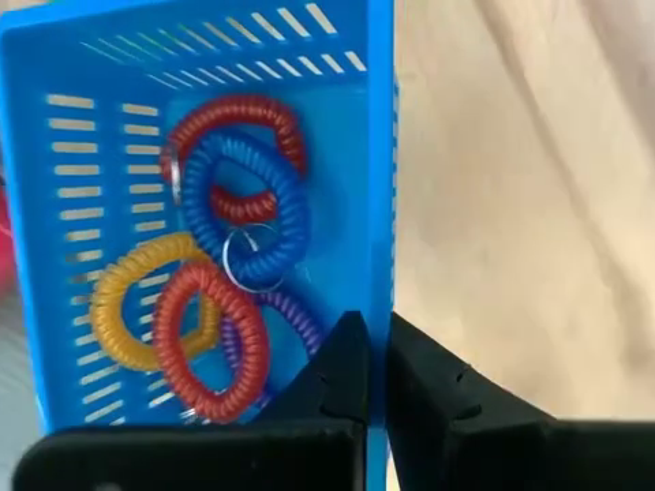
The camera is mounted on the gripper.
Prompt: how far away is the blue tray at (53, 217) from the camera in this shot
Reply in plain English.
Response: Around 13.4 centimeters.

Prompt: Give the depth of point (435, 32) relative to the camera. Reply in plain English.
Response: 27.3 centimeters from the camera.

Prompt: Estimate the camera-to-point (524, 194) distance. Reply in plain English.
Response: 27.7 centimeters, roughly.

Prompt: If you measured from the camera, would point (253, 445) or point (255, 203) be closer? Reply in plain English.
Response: Point (253, 445), it seems.

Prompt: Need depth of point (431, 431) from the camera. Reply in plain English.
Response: About 6.5 centimeters.

